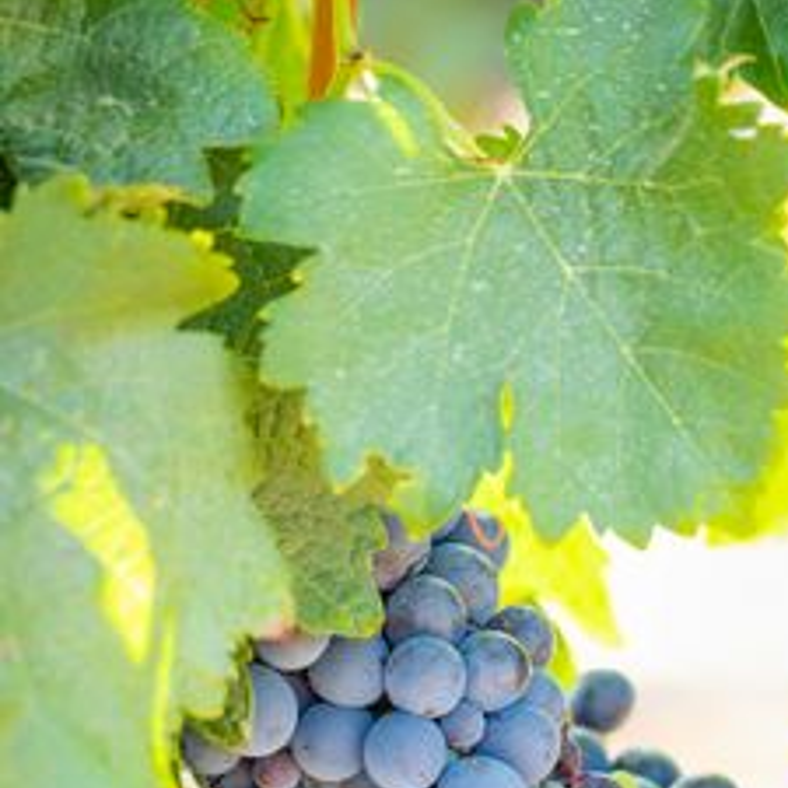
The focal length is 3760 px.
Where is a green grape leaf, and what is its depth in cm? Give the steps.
Location: (541, 281)
Opposite edges: (274, 309), (786, 253)
Apparent size = √((786 - 274)² + (309 - 253)²) = 515 px
Real size ≈ 8.8 cm
Distance = focal length × real size / apparent size = 3760 × 8.8 / 515 = 64.2 cm
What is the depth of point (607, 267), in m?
0.644
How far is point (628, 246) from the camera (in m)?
0.645
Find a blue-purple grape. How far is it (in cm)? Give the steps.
Location: (271, 712)
Opposite edges: (267, 751), (271, 670)
Apparent size = √((271 - 267)² + (751 - 670)²) = 81 px
Real size ≈ 1.4 cm
Distance = focal length × real size / apparent size = 3760 × 1.4 / 81 = 65.0 cm
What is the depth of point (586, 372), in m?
0.642
